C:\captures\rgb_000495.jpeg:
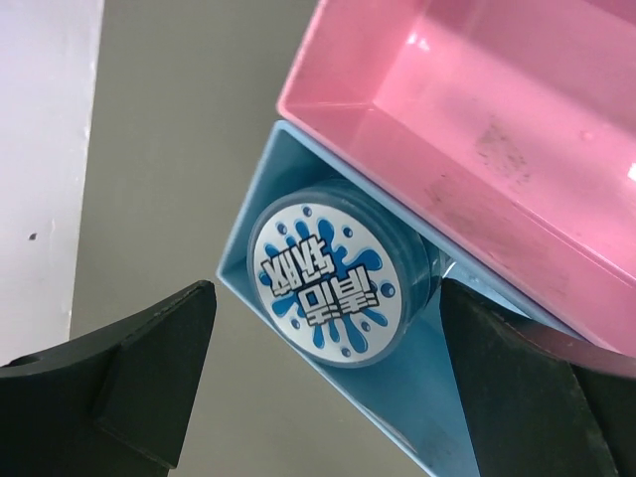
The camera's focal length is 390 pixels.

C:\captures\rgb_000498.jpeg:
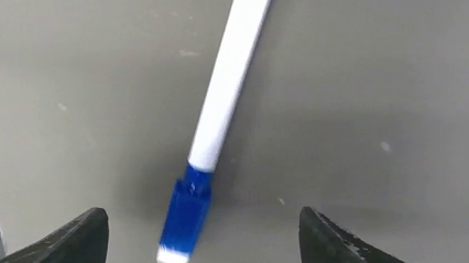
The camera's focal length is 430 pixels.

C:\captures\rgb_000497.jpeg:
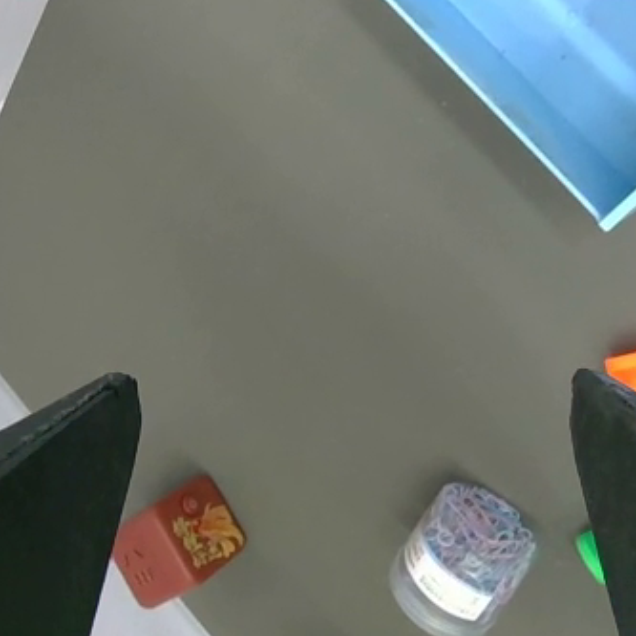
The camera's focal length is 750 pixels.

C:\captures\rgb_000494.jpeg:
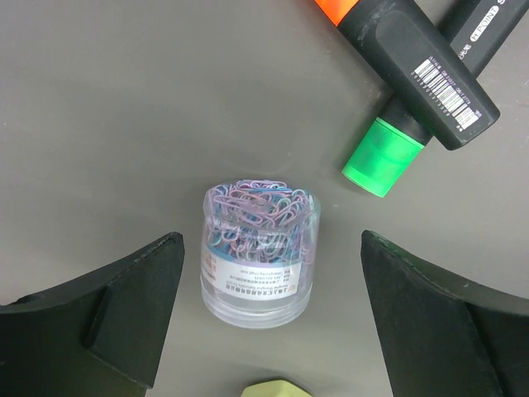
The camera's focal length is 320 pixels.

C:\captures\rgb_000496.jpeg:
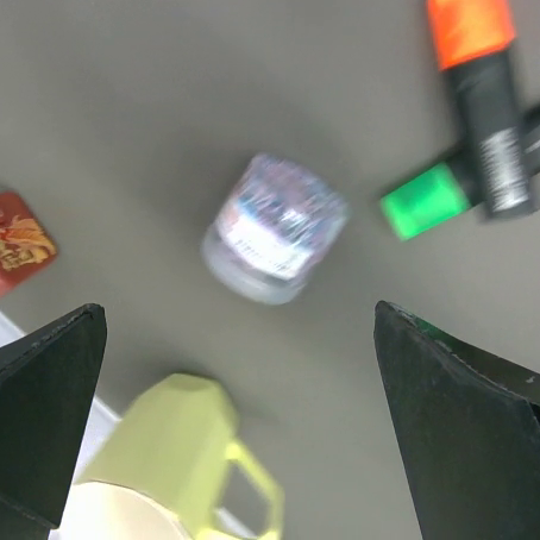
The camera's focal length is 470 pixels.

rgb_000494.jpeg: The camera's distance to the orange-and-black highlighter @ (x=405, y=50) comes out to 12.8 centimeters.
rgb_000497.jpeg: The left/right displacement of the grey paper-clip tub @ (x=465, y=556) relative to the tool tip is 5.6 centimeters to the right.
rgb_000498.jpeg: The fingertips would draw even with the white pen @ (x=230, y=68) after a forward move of 2.5 centimeters.
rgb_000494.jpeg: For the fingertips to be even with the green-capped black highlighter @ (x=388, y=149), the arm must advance 3.6 centimeters.
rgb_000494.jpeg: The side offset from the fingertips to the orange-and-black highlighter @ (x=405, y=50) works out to 5.3 centimeters to the right.
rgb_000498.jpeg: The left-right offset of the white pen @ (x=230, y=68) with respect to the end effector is 0.9 centimeters to the right.
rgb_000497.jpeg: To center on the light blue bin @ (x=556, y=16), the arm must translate right.
